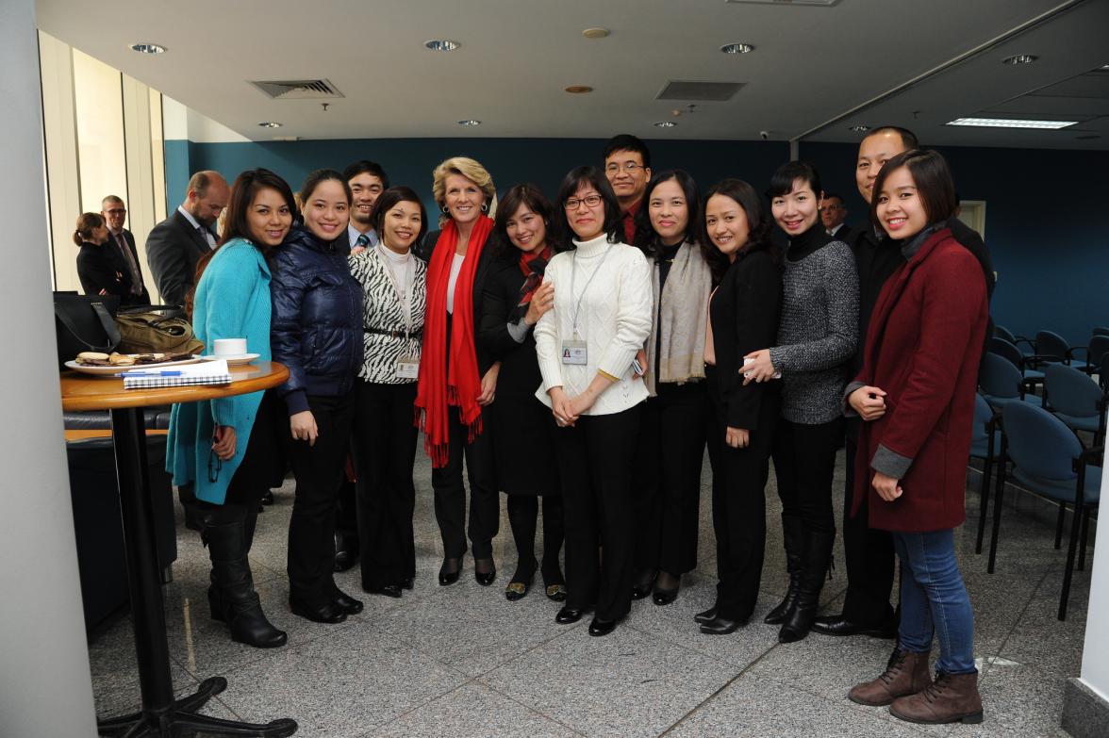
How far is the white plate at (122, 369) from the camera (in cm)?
170.0
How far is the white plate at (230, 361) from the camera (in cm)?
203.3
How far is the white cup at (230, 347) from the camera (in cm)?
206.4
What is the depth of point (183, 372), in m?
1.60
